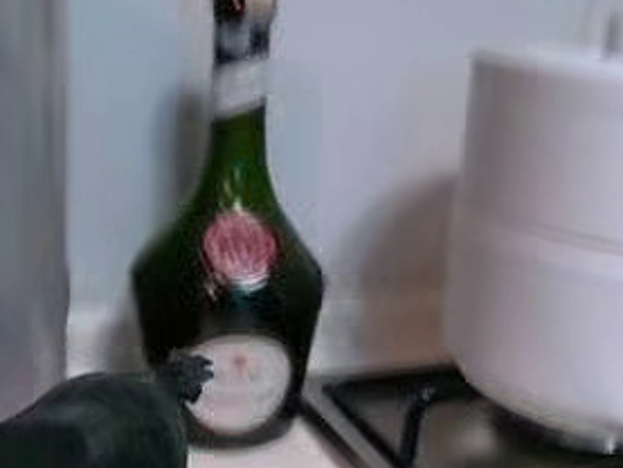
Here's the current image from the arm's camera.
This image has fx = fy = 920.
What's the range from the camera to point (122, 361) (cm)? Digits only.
55.0

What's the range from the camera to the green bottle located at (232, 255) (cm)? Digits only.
45.0

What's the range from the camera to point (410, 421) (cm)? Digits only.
47.9

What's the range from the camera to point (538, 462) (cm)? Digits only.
45.2

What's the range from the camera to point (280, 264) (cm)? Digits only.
45.5

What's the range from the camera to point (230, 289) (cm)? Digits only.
44.6

